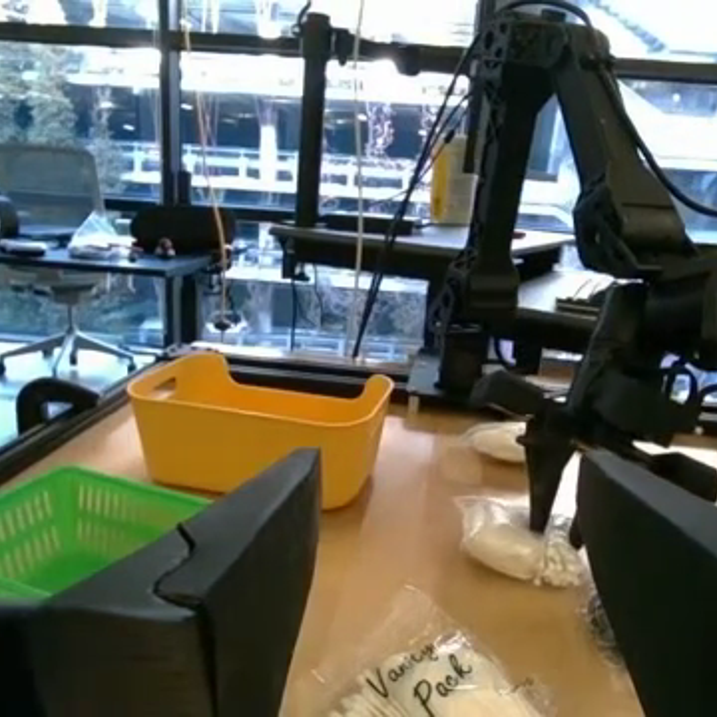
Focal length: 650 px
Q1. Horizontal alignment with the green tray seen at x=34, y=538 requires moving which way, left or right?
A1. Left.

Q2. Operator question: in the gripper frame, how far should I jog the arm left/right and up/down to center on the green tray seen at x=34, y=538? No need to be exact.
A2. Left by 23 cm, then down by 19 cm.

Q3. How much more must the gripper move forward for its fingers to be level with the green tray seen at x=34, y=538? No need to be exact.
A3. 24 cm.

